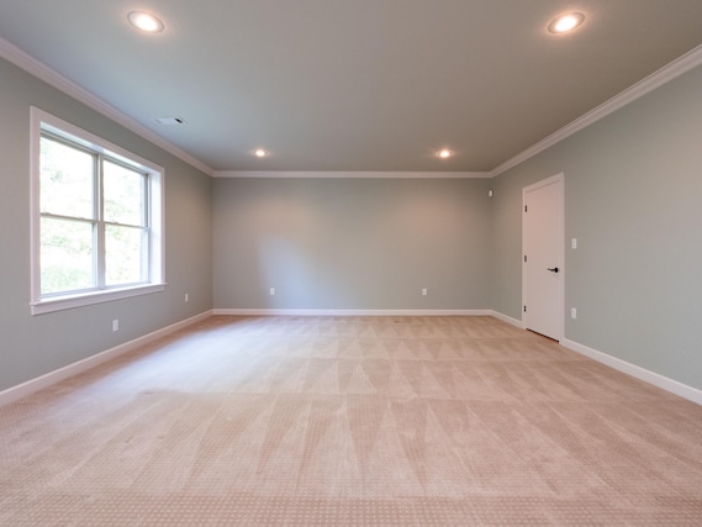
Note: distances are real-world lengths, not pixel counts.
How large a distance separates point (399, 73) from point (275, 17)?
103 cm

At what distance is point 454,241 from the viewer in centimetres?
574

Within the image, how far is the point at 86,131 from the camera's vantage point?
3109mm

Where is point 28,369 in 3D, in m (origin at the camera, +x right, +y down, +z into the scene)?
(-2.51, 0.83, 2.56)

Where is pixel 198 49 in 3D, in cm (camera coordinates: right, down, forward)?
(-110, -154, 233)

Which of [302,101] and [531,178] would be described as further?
[531,178]

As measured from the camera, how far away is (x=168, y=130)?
3908mm

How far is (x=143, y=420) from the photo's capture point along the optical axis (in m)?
2.15

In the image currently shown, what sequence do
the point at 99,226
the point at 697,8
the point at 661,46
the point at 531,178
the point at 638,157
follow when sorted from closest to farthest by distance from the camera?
the point at 697,8 < the point at 661,46 < the point at 638,157 < the point at 99,226 < the point at 531,178

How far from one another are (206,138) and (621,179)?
467cm

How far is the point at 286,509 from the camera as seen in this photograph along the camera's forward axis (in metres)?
1.39

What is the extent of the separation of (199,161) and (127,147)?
5.09ft

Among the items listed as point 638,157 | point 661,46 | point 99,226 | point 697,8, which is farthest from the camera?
point 99,226

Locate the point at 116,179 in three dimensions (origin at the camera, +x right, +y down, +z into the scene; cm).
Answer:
(-271, -97, 377)

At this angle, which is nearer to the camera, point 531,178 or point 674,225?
point 674,225

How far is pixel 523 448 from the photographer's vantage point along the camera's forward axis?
1781 mm

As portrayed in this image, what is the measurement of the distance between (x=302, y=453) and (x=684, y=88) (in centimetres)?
378

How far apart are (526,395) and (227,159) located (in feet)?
16.4

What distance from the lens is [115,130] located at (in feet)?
11.4

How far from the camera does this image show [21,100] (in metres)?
2.51

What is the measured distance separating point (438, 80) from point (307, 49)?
43.6 inches

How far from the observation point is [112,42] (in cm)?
227
